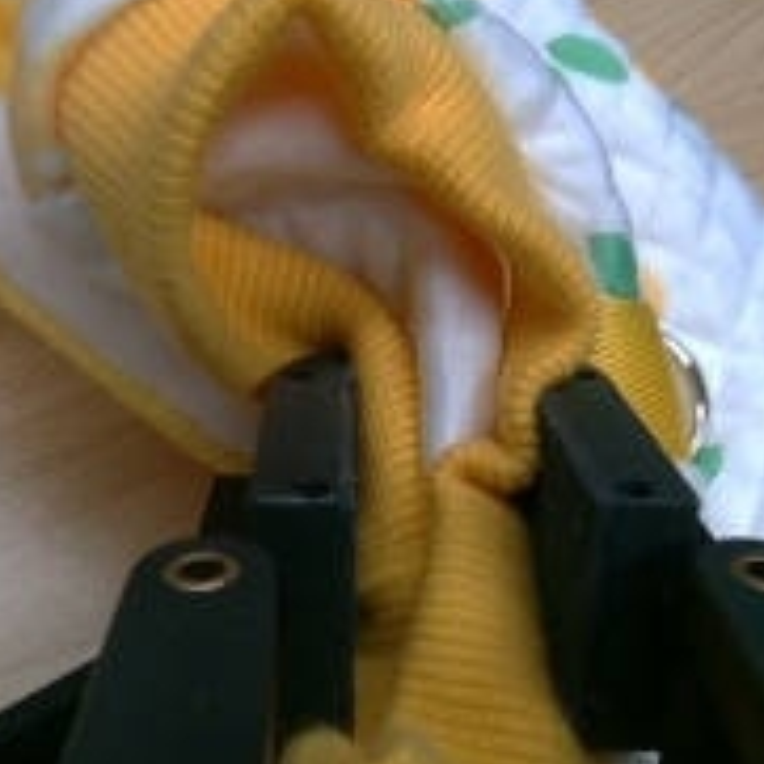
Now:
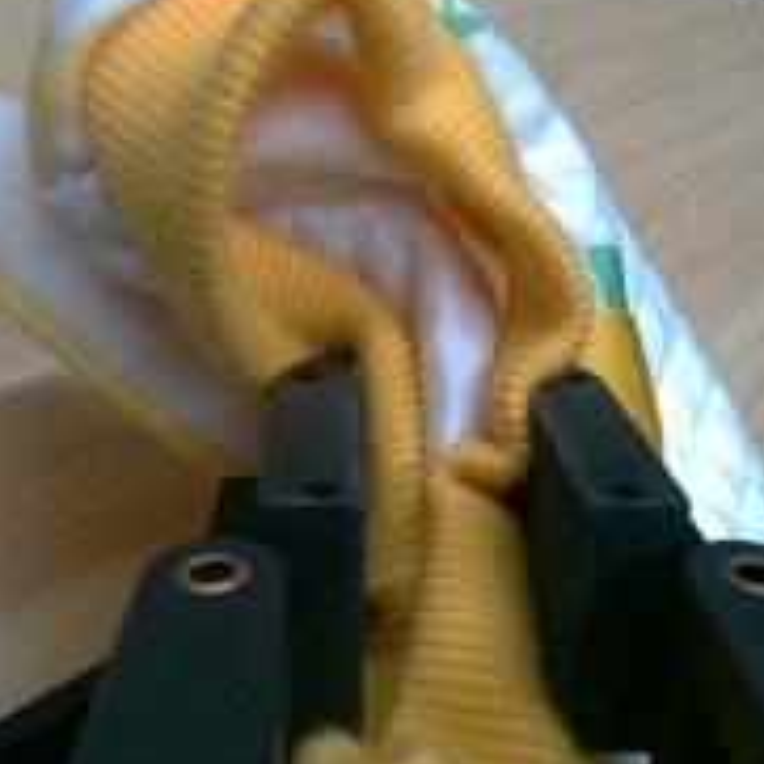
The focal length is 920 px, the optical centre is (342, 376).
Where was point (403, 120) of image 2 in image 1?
moved
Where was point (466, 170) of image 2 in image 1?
moved
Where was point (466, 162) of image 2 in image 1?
moved
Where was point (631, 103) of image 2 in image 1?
out of view
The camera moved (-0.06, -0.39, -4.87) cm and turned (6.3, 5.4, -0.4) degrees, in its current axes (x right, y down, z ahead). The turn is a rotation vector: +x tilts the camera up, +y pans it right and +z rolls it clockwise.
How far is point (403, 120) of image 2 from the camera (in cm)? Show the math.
Match in image 1: it moved, so can't triangulate
Depth by eye ≈ 9.6 cm
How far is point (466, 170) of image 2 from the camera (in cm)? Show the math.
Match in image 1: it moved, so can't triangulate
Depth by eye ≈ 9.6 cm
